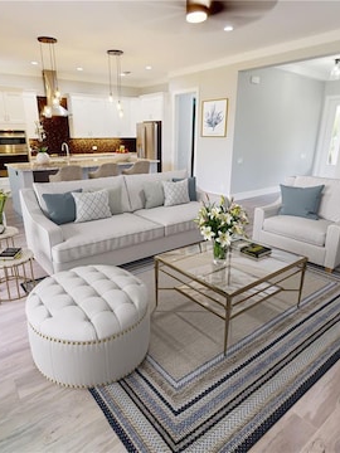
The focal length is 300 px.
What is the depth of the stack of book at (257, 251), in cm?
255.1
